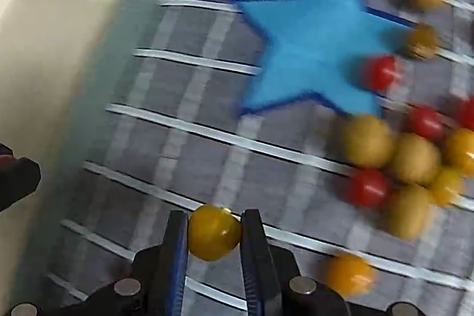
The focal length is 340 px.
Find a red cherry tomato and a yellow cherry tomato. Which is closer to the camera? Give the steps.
Red cherry tomato: pixel (369, 189), depth ≈ 15.3 cm
Yellow cherry tomato: pixel (215, 232), depth ≈ 11.3 cm
Depths: 11.3 < 15.3
Closer to the camera: yellow cherry tomato
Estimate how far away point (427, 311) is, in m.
0.139
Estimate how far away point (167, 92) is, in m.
0.219
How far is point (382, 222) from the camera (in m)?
0.160
